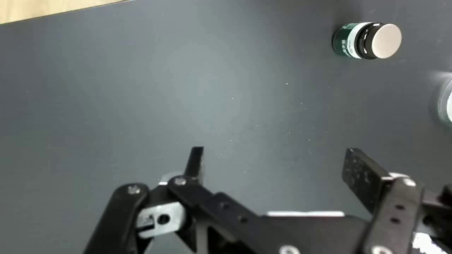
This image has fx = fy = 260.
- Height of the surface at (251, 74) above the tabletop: 0.0 cm
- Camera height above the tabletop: 52.3 cm
